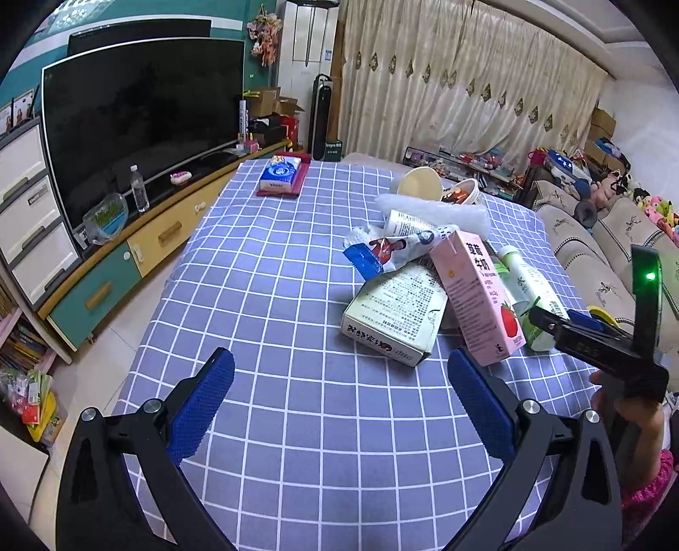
What's the z-distance of pixel column 398, row 450 from the camera? Roughly is fine. Answer: 16 cm.
Which object, pixel column 499, row 132 or pixel column 164, row 171, has more distance to the camera? Answer: Pixel column 499, row 132.
What's the camera's distance to pixel column 154, row 298? Roughly is fine. Answer: 110 cm.
I want to know how far pixel column 354, row 332 is from the camera. Roughly is fine. Answer: 22 cm.
